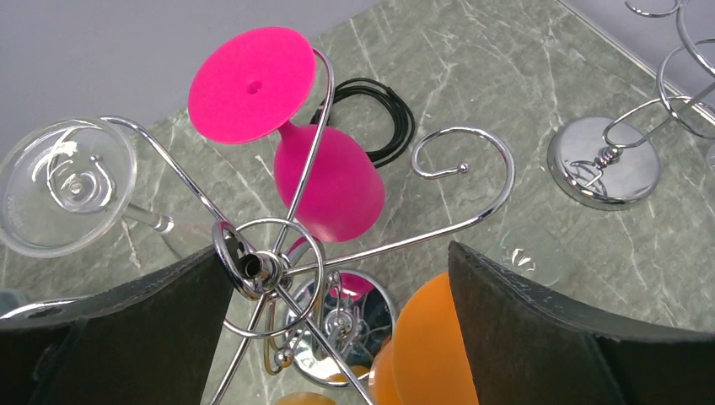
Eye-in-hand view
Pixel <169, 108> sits 23.8 inches from the camera.
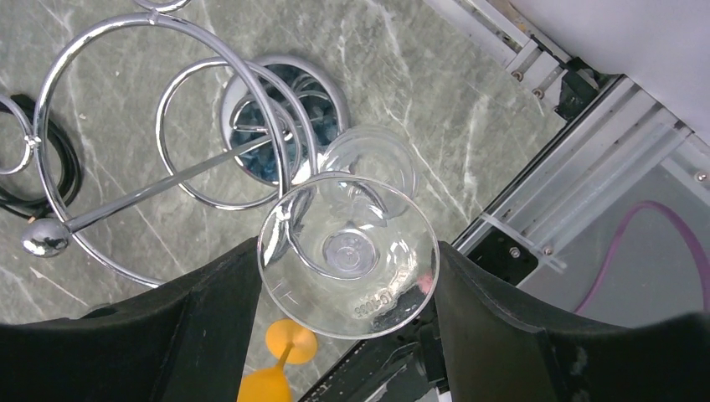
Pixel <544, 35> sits 14.8 inches from the camera.
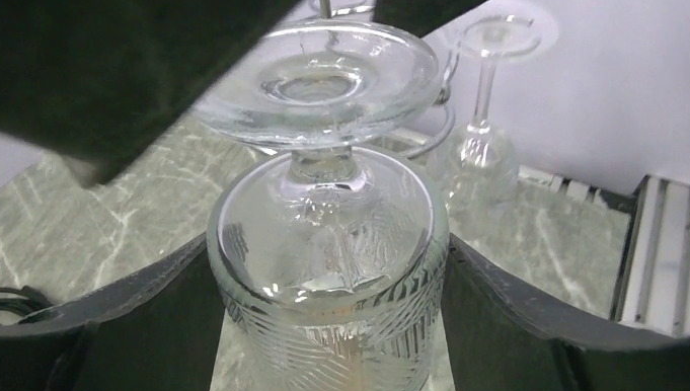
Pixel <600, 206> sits 19.1 inches from the camera.
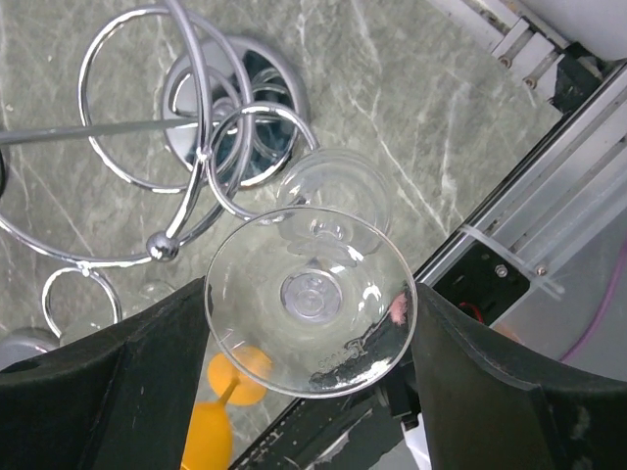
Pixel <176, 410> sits 4.3 inches from the camera.
